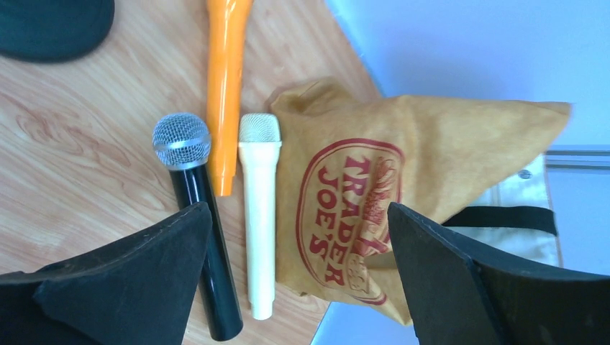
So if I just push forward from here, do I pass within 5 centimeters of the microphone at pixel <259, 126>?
no

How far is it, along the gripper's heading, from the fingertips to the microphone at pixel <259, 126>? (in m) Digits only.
0.156

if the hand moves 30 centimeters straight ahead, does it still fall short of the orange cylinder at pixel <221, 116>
no

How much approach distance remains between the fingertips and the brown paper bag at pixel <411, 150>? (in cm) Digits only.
12.7

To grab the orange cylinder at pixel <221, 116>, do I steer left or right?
left

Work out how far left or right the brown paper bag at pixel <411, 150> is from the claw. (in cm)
11.3 right

